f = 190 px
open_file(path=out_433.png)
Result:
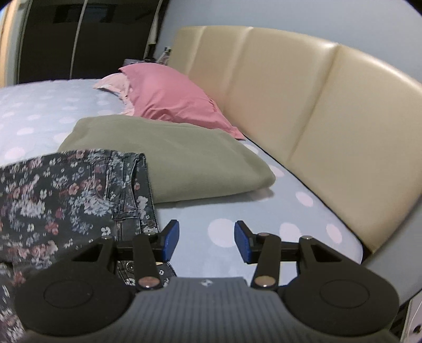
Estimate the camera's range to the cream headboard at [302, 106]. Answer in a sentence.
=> That's 0.620 m.
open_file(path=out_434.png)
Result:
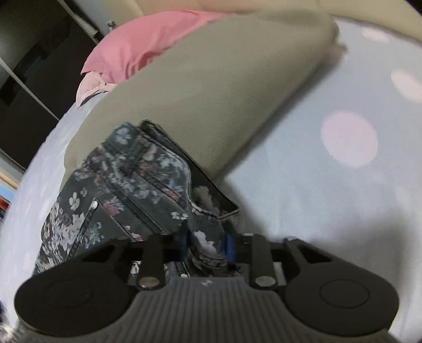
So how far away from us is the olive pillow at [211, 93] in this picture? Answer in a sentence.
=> It's 0.186 m away.
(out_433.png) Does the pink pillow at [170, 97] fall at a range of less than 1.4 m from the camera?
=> yes
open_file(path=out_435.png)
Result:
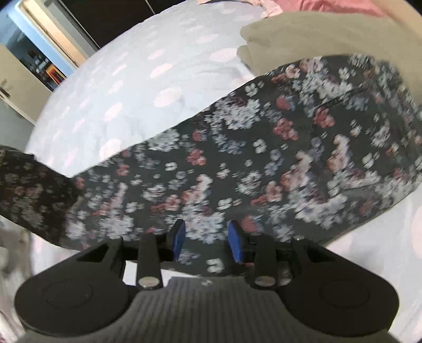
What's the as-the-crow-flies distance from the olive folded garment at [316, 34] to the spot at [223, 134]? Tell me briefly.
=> Roughly 0.248 m in a straight line.
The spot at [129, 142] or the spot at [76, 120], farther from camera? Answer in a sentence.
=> My answer is the spot at [76, 120].
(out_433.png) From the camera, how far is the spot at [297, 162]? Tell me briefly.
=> Maybe 0.666 m.
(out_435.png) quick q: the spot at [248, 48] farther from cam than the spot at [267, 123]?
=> yes
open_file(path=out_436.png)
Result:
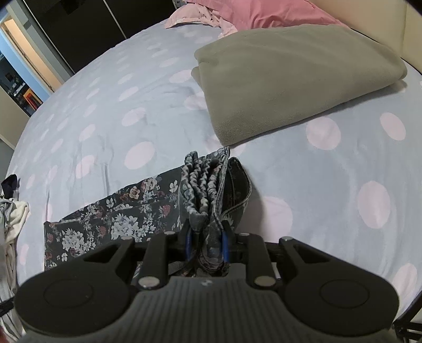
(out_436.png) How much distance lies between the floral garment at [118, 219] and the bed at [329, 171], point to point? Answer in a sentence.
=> It's about 0.351 m.
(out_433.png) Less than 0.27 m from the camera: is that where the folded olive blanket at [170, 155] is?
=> no
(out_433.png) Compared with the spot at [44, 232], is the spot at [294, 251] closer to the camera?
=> yes
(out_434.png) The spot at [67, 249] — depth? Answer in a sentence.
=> The camera is 0.154 m from the spot at [67, 249].
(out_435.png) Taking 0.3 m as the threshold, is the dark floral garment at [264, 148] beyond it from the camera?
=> no
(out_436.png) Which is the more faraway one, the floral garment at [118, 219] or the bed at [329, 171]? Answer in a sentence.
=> The more distant is the floral garment.
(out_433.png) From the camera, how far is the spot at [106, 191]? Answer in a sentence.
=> That's 0.299 m.
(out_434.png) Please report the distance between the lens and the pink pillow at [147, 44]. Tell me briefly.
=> 0.417 m.
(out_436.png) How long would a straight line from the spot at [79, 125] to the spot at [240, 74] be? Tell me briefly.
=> Around 0.576 m, point to point.
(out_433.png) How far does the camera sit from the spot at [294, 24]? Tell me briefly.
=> 0.652 m.
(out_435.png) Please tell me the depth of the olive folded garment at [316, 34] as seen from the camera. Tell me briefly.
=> 0.227 m.
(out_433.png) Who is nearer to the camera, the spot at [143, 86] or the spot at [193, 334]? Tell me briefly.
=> Going with the spot at [193, 334].
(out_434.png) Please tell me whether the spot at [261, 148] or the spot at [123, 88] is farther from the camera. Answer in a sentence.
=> That would be the spot at [123, 88].
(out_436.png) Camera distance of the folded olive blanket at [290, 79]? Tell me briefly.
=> 0.302 m.
